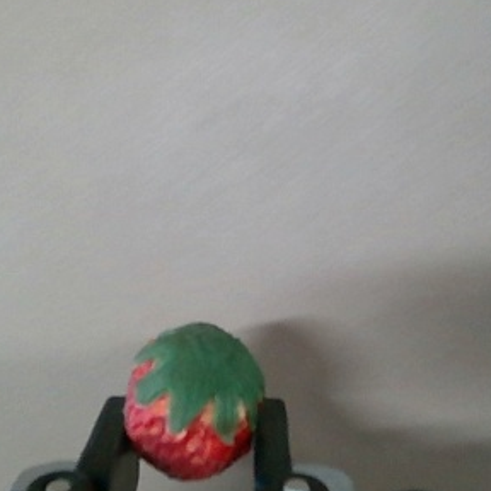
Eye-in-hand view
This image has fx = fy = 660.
Q: Does the width of the red strawberry exceed 1.4cm?
A: Yes.
